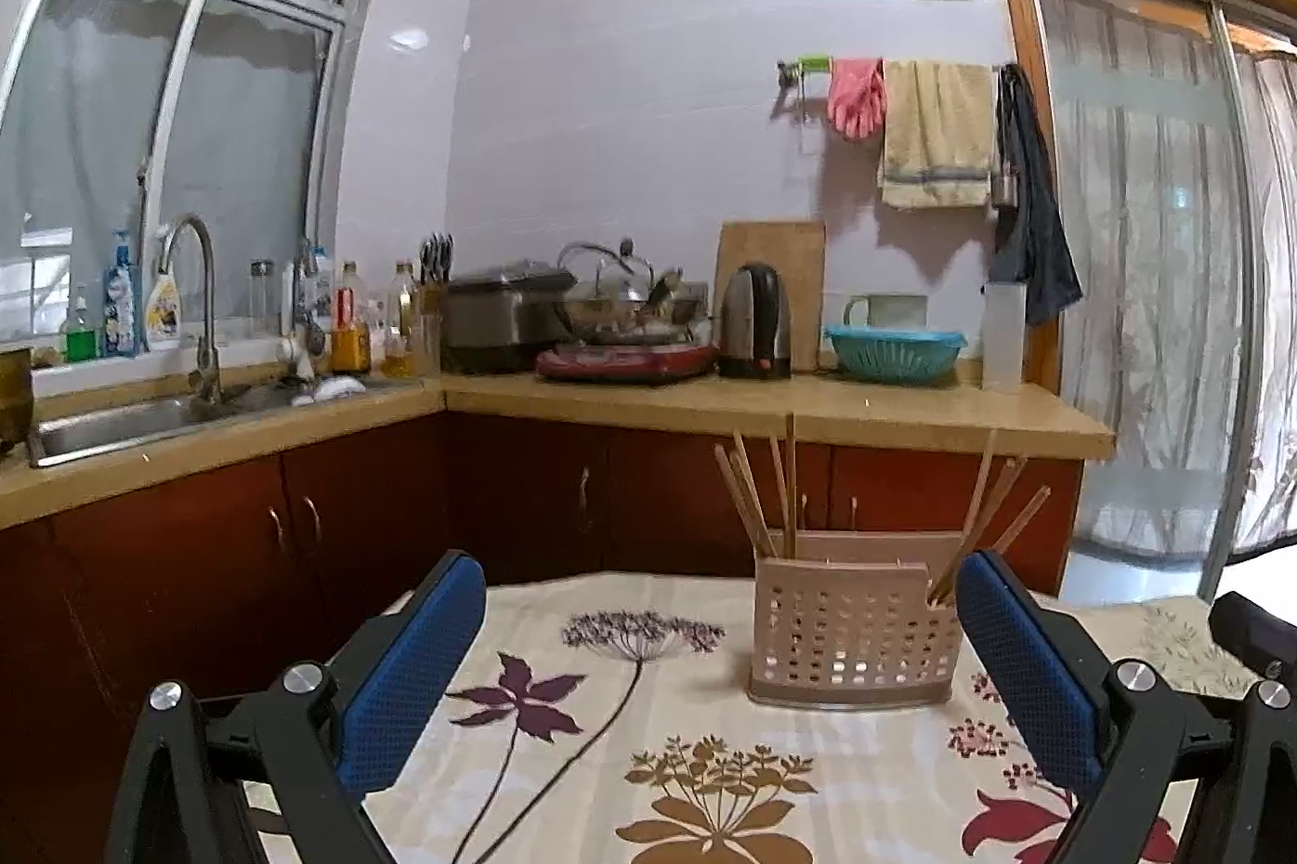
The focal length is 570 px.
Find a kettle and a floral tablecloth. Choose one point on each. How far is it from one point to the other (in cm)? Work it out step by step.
Kettle: at (753, 320), depth: about 110.1 cm
Floral tablecloth: at (714, 800), depth: about 33.7 cm
Gap across the image: about 44.1 cm
Depth gap = 110.1 - 33.7 = 76.4 cm
Total distance = sqrt(gap across the image^2 + depth gap^2) = sqrt(44.1^2 + 76.4^2) = 88.2 cm
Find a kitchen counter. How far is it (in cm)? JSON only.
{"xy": [769, 409], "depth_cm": 83.6}
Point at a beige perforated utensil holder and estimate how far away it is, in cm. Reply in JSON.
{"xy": [855, 634], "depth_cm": 42.9}
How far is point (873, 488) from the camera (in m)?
0.796
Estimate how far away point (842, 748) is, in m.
0.391
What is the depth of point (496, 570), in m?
1.042
